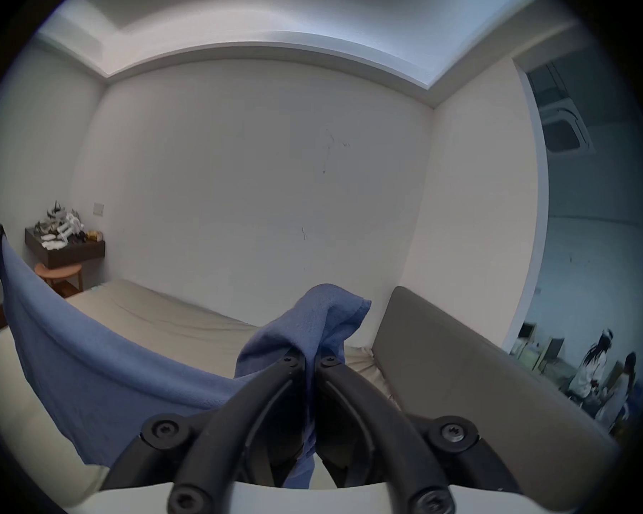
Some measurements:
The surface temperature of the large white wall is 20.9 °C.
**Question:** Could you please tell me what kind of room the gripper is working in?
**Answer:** A bedroom

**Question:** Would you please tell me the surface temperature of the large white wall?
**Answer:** The surface temperature of the large white wall is 20.9 °C.

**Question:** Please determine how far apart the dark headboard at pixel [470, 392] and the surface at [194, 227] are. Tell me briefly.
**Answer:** About 157.7cm, straight-line.

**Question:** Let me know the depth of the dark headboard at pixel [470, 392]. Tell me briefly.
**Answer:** Somewhere near 45.1cm.

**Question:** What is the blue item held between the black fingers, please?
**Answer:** It is a piece of blue cloth.

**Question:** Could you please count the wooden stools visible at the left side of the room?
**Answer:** One stool

